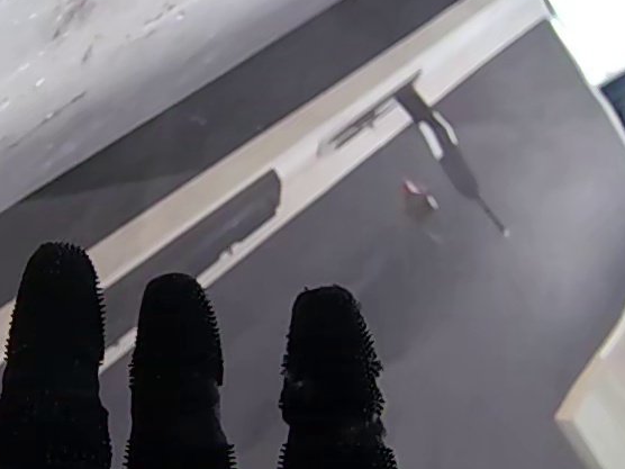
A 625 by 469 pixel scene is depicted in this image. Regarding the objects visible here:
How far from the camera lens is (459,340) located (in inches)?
33.23

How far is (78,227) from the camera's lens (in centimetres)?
56.3

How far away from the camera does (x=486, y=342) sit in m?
0.87

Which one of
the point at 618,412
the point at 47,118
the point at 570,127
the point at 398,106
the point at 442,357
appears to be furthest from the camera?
the point at 570,127

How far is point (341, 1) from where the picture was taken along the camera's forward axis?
89.5cm

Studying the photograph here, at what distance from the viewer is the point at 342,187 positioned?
0.80 meters

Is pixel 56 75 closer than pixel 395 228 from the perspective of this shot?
Yes

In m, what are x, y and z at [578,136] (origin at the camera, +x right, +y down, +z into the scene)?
(0.423, -0.159, 1.149)

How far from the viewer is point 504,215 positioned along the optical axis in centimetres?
97.4

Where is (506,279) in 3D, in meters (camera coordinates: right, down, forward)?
(0.258, 0.064, 0.935)

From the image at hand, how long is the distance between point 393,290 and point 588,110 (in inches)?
23.57

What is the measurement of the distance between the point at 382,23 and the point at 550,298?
0.46 m

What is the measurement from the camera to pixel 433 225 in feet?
2.88

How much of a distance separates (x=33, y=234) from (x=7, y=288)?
57 millimetres

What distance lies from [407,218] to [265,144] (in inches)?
8.81

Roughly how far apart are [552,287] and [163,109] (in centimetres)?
63.9

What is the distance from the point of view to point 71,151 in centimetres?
52.2

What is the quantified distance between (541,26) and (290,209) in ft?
2.24

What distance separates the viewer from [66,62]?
1.151 ft

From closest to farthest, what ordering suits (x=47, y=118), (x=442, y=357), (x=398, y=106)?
(x=47, y=118)
(x=442, y=357)
(x=398, y=106)

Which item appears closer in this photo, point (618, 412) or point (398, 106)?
point (398, 106)

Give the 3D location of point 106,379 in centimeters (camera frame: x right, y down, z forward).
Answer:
(-19.2, 13.6, 54.6)

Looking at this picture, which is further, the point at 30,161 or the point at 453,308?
the point at 453,308
